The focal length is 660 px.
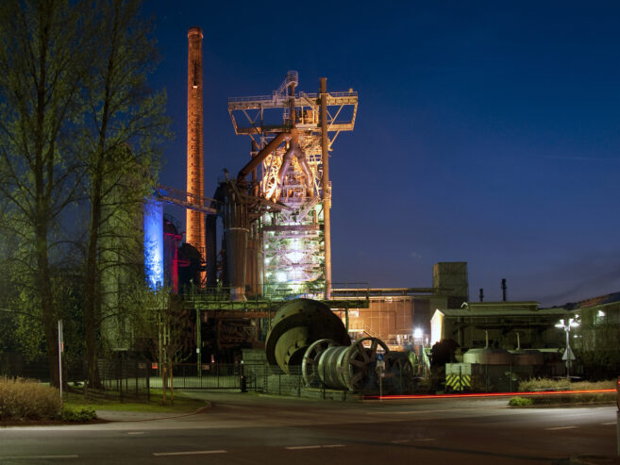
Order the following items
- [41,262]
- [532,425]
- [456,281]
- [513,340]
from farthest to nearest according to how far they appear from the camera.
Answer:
1. [456,281]
2. [513,340]
3. [41,262]
4. [532,425]

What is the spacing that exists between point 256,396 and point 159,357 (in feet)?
26.9

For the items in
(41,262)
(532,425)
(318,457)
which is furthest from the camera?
(41,262)

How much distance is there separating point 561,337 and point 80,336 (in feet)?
128

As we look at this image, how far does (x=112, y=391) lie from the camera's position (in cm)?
2756

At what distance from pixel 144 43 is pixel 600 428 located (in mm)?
21678

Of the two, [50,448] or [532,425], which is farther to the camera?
[532,425]

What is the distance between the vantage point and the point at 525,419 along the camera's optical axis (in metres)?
20.6

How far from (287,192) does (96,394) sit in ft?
160

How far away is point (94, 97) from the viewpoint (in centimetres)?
2630

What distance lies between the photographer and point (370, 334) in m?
69.0

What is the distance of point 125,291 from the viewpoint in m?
25.2

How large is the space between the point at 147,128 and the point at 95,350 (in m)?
9.30

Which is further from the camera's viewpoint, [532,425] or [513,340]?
[513,340]

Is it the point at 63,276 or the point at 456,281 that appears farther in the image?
the point at 456,281

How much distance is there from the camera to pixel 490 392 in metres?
34.8

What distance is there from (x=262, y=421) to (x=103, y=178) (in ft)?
38.6

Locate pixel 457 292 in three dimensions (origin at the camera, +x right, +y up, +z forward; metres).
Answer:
(15.93, -6.54, 70.90)

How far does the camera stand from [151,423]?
1934cm

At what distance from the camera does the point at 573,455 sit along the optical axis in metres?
12.1

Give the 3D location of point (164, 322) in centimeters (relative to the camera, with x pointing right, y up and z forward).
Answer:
(-650, -401, 2931)

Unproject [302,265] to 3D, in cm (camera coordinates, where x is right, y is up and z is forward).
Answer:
(-82, -358, 7106)

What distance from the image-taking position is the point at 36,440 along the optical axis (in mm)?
13637
